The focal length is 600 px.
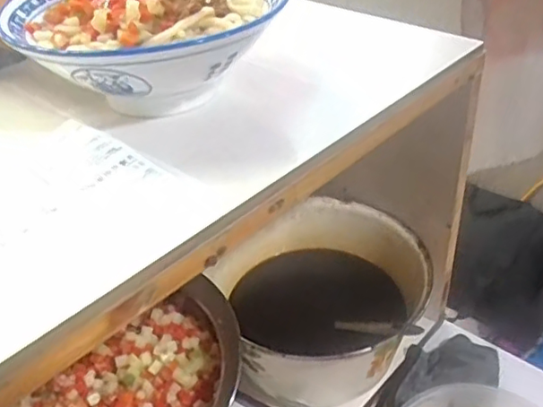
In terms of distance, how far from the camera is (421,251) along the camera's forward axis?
61.9 cm

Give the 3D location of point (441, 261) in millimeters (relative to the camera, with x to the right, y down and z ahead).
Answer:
(183, 62, 641)

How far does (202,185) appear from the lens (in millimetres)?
384

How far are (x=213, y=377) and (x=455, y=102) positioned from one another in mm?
328

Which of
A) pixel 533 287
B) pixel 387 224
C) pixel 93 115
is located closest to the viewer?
pixel 93 115

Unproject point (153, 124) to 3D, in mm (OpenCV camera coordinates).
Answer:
(-82, -55, 425)

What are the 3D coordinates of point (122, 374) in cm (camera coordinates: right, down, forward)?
(-12.8, 14.7, 52.7)

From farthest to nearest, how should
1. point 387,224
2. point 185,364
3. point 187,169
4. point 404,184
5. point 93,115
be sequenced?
point 387,224, point 404,184, point 185,364, point 93,115, point 187,169

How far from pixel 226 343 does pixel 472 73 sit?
0.318 metres

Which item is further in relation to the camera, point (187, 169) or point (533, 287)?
point (533, 287)

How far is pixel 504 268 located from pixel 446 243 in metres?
1.067

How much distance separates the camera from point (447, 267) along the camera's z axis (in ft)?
2.154

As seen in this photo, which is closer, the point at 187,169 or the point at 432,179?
the point at 187,169

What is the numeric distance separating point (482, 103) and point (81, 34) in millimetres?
1114

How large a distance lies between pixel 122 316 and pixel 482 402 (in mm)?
388

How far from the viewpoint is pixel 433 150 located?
0.561 meters

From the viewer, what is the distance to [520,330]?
1.665 meters

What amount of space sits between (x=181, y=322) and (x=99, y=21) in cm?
30.4

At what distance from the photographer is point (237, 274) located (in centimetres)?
67.7

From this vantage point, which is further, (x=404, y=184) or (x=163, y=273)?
(x=404, y=184)

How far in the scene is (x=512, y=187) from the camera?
1.680m

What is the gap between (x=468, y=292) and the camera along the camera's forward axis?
1622mm

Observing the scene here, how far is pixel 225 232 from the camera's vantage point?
13.64 inches
